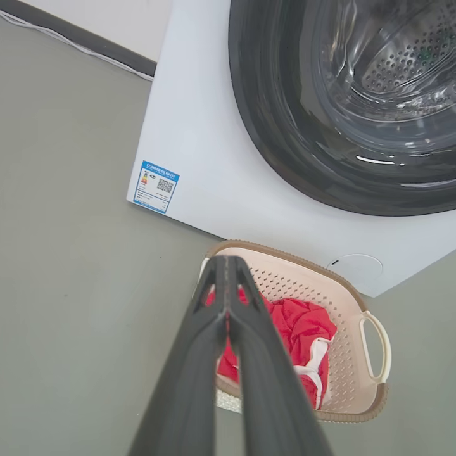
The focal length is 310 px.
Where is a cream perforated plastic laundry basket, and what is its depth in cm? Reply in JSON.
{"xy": [290, 277], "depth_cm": 59.1}
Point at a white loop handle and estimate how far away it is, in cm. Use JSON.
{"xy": [382, 375], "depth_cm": 45.9}
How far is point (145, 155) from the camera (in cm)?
55.7
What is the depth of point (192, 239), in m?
0.685
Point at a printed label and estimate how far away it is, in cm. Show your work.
Location: (158, 181)
Edge pixels: (138, 181), (172, 194)
Size in the image = sqrt((172 - 138)^2 + (194 - 181)^2) = 36 px
Real size: about 7.1 cm
Distance from the camera = focal length * real size / size in the image = 310 * 7.1 / 36 = 61.1 cm
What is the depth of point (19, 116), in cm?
69.3
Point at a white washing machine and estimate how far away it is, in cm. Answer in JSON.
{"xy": [363, 122], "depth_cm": 46.8}
